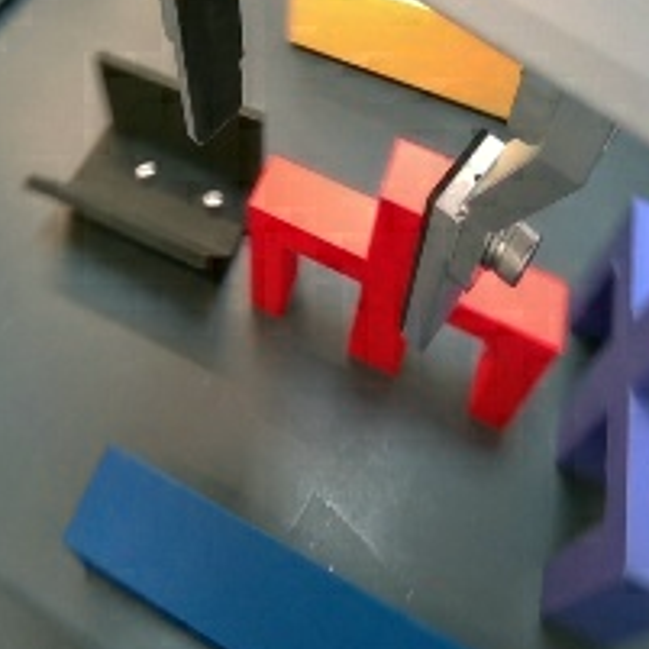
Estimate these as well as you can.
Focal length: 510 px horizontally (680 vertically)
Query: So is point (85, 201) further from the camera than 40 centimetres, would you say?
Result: No.
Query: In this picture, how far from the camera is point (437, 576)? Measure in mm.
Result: Close to 255 millimetres.
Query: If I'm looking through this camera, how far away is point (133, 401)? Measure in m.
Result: Roughly 0.274 metres from the viewpoint.
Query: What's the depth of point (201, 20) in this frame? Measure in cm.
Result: About 15.1 centimetres.
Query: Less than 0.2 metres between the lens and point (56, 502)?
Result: No.
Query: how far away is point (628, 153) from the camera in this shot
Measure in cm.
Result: Around 40.0 centimetres.
